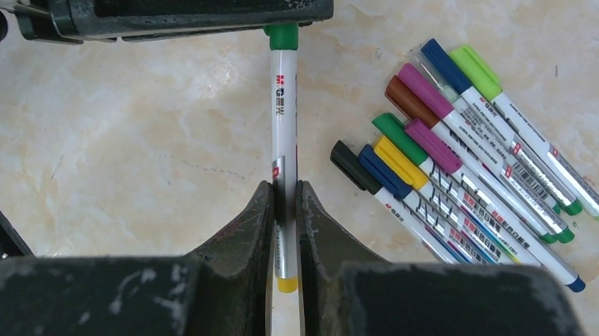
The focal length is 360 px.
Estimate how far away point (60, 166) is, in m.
0.28
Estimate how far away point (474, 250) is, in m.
0.22
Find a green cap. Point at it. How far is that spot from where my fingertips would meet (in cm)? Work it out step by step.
Where the fingertips would meet: at (288, 189), depth ≈ 14.9 cm
Green cap: at (466, 59), depth ≈ 23.1 cm
Ahead = object depth - fingertip depth = 23.1 - 14.9 = 8.2 cm
Right of the fingertips ≈ 11.4 cm
Down from the fingertips ≈ -7.3 cm
Total distance = √(ahead² + right² + down²) = √(8.2² + 11.4² + (-7.3)²) = 15.8 cm
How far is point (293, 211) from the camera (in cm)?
13.4
